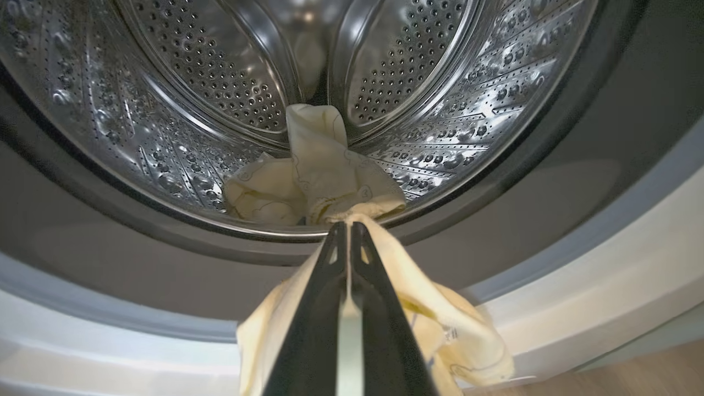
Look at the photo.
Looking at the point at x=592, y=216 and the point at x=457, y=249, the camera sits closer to the point at x=592, y=216.
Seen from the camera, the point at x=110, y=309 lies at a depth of 0.131 m.
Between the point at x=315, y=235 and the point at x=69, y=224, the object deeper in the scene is the point at x=315, y=235.
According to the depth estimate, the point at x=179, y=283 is 0.159 m from the camera.
